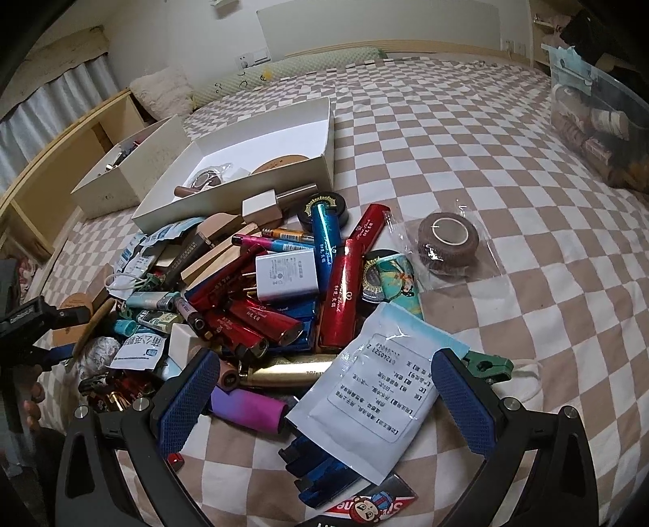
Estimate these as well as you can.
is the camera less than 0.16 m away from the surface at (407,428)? Yes.
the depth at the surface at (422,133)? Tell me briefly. About 0.322 m.
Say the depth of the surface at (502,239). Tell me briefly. Somewhere near 0.182 m.
